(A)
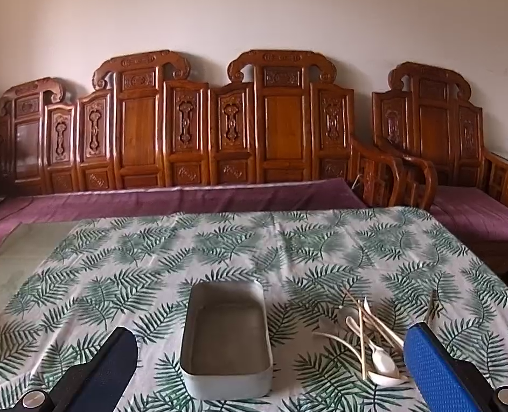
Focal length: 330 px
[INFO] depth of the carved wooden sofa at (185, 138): 1.55 metres
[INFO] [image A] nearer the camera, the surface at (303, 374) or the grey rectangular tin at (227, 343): the surface at (303, 374)
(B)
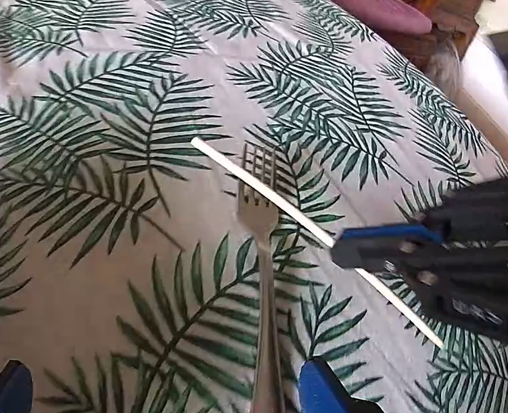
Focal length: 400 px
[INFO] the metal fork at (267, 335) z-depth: 0.19 metres
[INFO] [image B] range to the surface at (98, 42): 0.33 metres
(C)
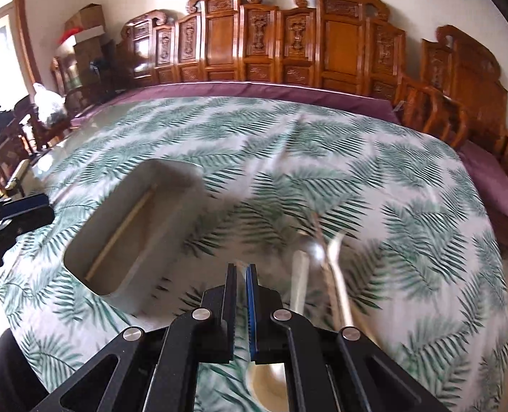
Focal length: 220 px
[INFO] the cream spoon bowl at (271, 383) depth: 0.15 metres
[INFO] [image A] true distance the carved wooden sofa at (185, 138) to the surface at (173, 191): 0.27 metres
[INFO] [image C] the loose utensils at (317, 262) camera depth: 0.24 metres
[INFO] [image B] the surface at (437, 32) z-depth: 1.41 metres
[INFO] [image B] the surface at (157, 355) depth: 0.17 metres
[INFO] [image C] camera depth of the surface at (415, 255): 0.24 metres
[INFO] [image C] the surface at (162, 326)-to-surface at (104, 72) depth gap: 1.03 metres
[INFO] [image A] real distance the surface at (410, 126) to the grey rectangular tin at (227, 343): 1.49 metres
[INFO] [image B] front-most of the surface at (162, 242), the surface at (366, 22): the surface at (162, 242)
